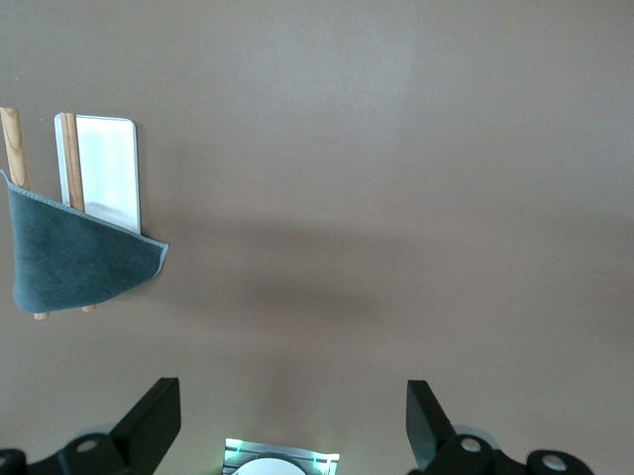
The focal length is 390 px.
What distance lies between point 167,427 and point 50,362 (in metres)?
0.630

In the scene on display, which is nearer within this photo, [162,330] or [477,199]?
[477,199]

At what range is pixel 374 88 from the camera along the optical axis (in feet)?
1.644

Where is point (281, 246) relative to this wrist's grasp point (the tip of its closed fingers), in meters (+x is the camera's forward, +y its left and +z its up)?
(0.396, 0.045, 0.055)

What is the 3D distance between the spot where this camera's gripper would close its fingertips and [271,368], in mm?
476

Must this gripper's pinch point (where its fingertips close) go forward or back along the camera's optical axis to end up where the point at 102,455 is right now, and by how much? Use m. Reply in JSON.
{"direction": "back", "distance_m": 0.065}

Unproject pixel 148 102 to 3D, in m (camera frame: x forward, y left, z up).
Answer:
(0.512, 0.231, 0.187)

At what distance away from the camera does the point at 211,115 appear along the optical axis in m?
0.514

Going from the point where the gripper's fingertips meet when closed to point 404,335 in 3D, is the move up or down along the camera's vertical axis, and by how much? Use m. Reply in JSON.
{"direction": "down", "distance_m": 0.084}

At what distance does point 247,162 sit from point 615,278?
0.563m

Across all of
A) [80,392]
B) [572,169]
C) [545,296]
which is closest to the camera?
[572,169]

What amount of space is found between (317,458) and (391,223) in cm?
43.1

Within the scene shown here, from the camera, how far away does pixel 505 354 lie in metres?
0.599

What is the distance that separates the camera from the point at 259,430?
647 millimetres

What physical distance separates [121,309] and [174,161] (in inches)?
9.81

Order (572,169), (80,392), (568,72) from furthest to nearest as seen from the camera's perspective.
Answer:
(80,392) → (572,169) → (568,72)

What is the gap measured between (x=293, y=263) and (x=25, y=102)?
0.426m

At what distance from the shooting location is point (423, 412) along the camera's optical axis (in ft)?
0.407

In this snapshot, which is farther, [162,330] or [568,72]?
[162,330]

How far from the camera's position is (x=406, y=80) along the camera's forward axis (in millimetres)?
498

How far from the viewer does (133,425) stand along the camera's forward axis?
115mm

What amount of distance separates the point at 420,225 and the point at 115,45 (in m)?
0.473

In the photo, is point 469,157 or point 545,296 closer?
point 469,157

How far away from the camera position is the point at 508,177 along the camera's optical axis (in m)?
0.527

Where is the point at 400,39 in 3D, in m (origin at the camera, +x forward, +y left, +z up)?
(0.485, -0.102, 0.258)

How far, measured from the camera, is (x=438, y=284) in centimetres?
57.1

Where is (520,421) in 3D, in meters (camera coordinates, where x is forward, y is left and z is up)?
(0.631, -0.333, -0.298)
